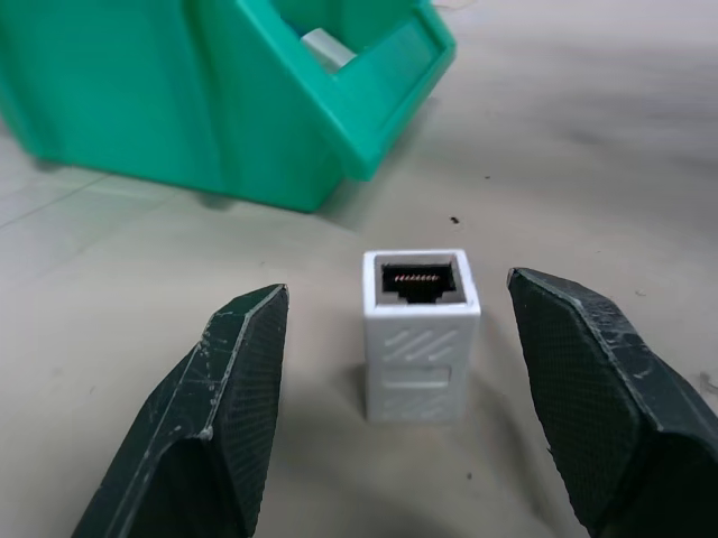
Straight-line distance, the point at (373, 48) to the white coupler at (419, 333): 11.1 cm.
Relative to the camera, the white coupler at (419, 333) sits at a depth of 8.1 cm.
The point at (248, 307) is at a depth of 8.3 cm.
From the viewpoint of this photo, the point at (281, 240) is 14.3 cm away.
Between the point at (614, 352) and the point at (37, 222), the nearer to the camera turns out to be the point at (614, 352).
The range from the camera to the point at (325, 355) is 10.8 cm.
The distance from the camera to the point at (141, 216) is 15.5 cm.
